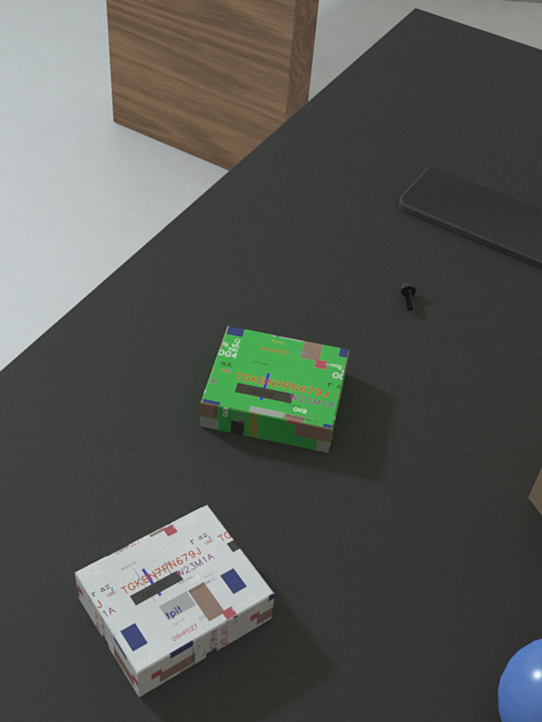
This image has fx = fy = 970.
For a 14cm opening, is the box at <173, 598> narrow enough?
a) Yes
b) No
-> a
How far back from the lens is the bolt?
a) 75.3cm
b) 41.6cm
-> a
So how far away from us is the box at <173, 598> in this picture?
a) 53.4cm
b) 28.4cm
-> a
